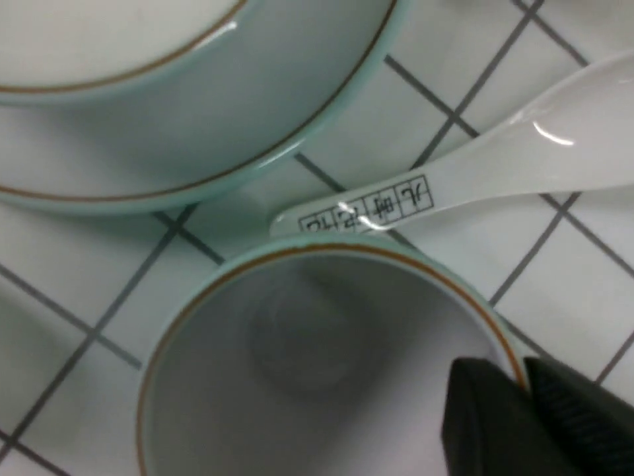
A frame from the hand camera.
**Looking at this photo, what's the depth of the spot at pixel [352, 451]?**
About 0.154 metres

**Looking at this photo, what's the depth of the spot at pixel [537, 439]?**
About 0.089 metres

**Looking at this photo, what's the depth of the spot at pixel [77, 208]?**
About 0.161 metres

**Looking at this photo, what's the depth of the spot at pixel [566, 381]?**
About 0.098 metres

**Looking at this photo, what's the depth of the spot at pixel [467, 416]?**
About 0.094 metres

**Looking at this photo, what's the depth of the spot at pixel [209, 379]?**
About 0.145 metres

